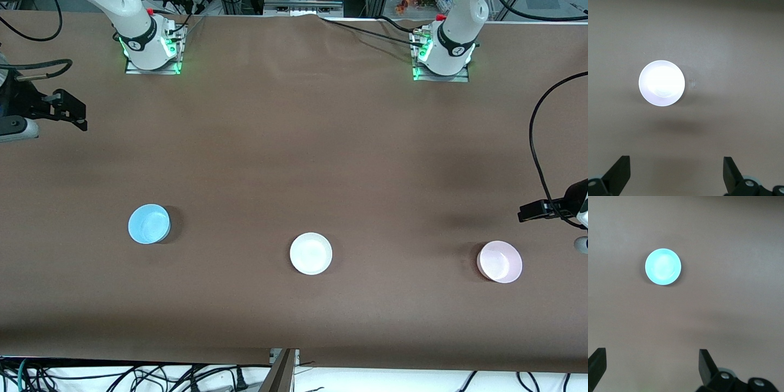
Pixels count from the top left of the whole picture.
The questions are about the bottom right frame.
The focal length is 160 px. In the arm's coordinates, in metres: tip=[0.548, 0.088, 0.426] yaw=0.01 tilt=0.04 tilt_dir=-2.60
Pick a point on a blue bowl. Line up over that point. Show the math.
Blue bowl: pixel (662, 266)
Where the gripper would land: (664, 295)
Error right in the picture ≈ -0.004 m
Error up in the picture ≈ 0.103 m
Picture right, in the arm's axes = (cos(yaw), sin(yaw)) = (cos(0.01), sin(0.01)) = (1.000, 0.010)
Picture up, in the arm's axes = (-sin(yaw), cos(yaw)) = (-0.010, 1.000)
Move = error right × picture right + error up × picture up = -0.004 × (1.000, 0.010) + 0.103 × (-0.010, 1.000) = (-0.005, 0.103) m
New position = tip + move = (0.548, 0.088) + (-0.005, 0.103) = (0.543, 0.191) m
Length of the move = √((-0.005)² + 0.103²) = 0.103 m
Lined up to begin with (within 0.02 m)? 0.103 ≥ 0.02, so no
